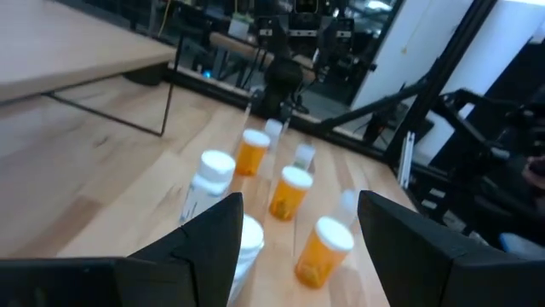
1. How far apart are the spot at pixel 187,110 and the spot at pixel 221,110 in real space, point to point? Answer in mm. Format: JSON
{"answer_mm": 100}
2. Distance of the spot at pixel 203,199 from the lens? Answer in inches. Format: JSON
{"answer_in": 11.9}
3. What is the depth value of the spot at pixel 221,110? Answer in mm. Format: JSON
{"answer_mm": 690}
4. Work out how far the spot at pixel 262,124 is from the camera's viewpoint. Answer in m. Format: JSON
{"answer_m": 0.703}
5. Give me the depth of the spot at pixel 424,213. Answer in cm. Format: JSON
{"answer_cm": 59.3}
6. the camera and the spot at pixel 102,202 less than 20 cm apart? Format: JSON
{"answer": false}
